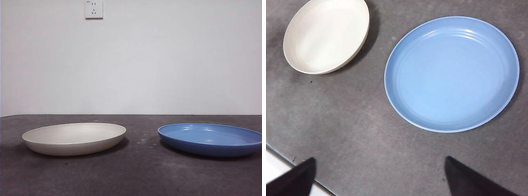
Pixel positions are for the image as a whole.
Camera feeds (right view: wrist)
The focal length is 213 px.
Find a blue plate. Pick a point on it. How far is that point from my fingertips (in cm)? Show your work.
Where the fingertips would meet: pixel (382, 163), depth ≈ 12.3 cm
Blue plate: pixel (452, 72), depth ≈ 35.3 cm
Forward = object depth - fingertip depth = 35.3 - 12.3 = 23.0 cm
Right of the fingertips ≈ 11.8 cm
Down from the fingertips ≈ -9.5 cm
Distance = √(forward² + right² + down²) = √(23.0² + 11.8² + (-9.5)²) = 27.5 cm
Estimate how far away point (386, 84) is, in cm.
36.4
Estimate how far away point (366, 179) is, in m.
0.345
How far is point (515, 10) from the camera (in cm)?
35.7
